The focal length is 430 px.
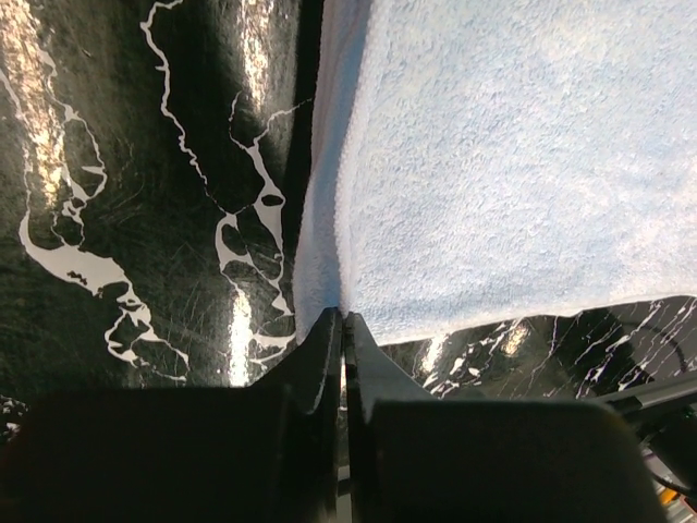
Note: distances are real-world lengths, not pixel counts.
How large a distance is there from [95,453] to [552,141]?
0.574 feet

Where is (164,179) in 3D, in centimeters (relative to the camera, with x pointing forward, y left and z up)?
(12.7, 5.6, 2.6)

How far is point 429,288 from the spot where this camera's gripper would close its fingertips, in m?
0.05

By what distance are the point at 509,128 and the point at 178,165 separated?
0.11 meters

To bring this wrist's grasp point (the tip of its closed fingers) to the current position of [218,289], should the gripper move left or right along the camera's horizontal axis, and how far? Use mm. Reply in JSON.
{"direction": "left", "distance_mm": 47}

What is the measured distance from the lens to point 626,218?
0.20m

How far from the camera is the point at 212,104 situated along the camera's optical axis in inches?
4.70

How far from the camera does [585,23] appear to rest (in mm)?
142

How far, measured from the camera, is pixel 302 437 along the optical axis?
4.6 cm

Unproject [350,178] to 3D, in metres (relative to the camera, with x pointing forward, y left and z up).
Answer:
(0.139, 0.000, 0.029)

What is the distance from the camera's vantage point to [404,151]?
143 millimetres

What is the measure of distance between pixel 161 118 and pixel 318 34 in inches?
1.95

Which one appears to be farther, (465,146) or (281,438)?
(465,146)

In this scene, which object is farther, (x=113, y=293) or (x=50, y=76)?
(x=113, y=293)

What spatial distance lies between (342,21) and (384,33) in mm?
13

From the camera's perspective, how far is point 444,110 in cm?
14.0

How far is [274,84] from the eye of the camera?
0.12 meters

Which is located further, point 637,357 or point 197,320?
point 637,357

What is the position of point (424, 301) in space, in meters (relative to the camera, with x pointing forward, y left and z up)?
(0.182, -0.032, -0.015)

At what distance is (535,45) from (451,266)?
0.278 feet

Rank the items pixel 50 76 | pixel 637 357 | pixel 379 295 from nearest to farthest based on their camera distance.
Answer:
pixel 50 76 → pixel 379 295 → pixel 637 357

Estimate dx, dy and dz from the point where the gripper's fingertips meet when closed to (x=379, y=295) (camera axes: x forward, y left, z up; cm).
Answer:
(2.2, -1.4, 0.7)

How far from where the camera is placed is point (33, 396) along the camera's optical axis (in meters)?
0.16

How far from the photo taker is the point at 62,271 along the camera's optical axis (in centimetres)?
13.3

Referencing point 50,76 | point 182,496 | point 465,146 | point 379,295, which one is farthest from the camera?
point 379,295

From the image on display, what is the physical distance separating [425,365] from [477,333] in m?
0.04

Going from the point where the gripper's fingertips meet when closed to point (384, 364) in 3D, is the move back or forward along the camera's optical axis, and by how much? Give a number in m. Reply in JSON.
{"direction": "back", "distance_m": 0.055}
